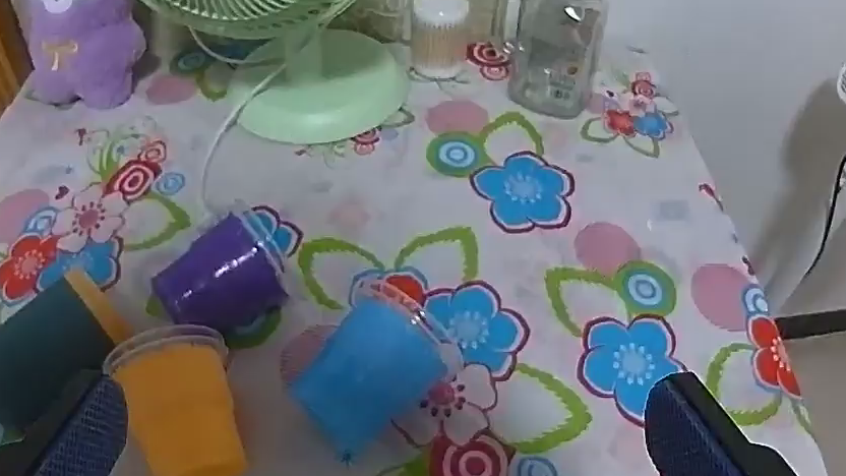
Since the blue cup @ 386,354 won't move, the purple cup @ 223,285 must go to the right in the image to meet it.
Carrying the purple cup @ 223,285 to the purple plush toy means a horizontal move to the left in the frame.
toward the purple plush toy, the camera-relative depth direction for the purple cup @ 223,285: farther
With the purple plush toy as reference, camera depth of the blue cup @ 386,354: closer.
